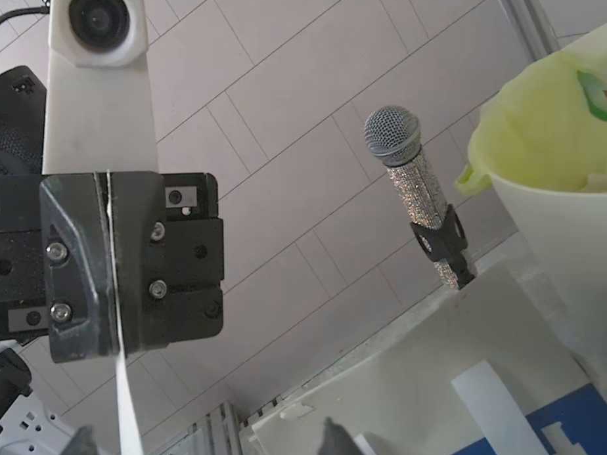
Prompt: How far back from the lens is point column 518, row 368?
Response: 31.6 centimeters.

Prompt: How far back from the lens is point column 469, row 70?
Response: 77.2 centimeters.

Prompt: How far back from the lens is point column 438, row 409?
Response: 31.7 centimeters.

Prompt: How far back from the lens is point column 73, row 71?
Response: 17.4 centimeters.

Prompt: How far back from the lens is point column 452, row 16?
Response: 74.0 centimeters.

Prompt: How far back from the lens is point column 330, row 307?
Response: 82.9 centimeters.

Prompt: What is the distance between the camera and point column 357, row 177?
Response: 77.3 centimeters.

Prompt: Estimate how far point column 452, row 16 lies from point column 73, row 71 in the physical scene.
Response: 69.8 centimeters.

